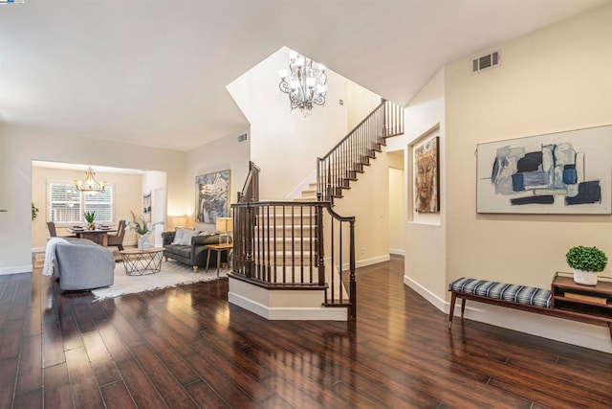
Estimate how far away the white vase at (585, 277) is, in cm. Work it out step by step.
Edge pixels: (572, 275), (597, 280)
Real size ~ 21.7 cm
Size in pixels = sqrt((597 - 572)**2 + (280 - 275)**2) = 25 px
Focal length ~ 280 px
Distance = focal length * real size / size in pixels = 280 * 21.7 / 25 = 243.0 cm
